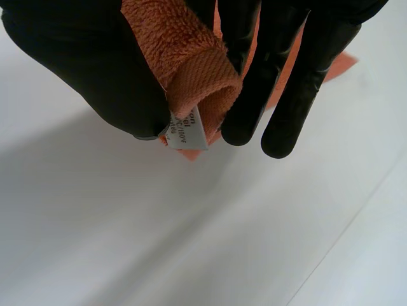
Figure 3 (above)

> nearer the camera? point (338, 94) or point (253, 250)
point (253, 250)
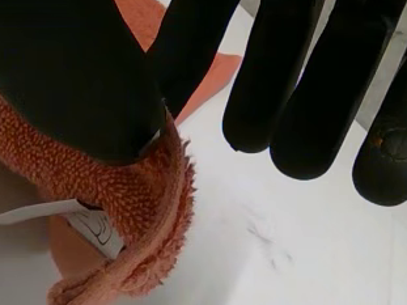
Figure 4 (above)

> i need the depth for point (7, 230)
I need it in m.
0.199 m
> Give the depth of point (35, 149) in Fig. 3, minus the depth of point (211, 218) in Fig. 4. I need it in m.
-0.115 m
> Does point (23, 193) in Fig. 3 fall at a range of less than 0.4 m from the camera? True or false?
true
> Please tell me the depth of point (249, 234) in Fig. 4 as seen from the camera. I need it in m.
0.305 m
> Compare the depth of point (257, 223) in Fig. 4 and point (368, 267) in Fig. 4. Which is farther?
point (368, 267) in Fig. 4
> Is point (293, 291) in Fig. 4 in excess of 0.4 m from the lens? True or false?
false
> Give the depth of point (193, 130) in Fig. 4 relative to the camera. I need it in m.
0.347 m
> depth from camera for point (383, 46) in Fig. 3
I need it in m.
0.371 m
